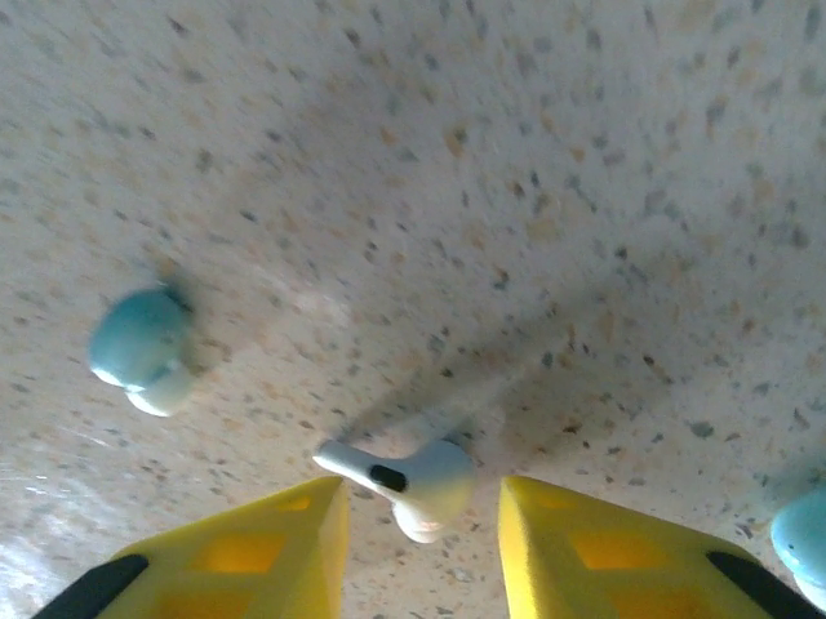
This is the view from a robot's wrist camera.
Q: If a sideways scanning beam hits the white stemmed earbud @ x=433, y=475 after the light blue earbud @ x=140, y=351, is it travelling toward the left or right?
A: right
Q: Which vertical line of a 3x3 composition grid lies closer to the light blue earbud @ x=140, y=351: right or left?
A: left
